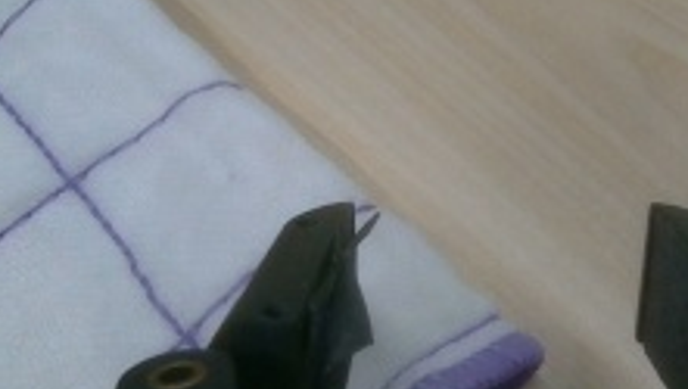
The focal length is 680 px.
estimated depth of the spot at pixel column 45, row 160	17.4 centimeters
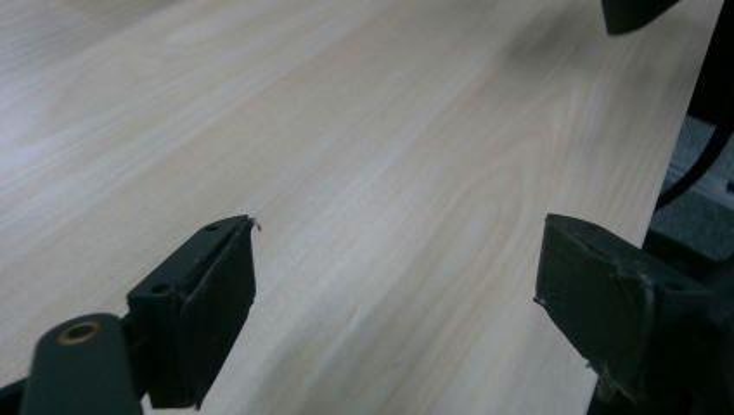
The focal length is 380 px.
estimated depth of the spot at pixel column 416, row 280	14.2 centimeters
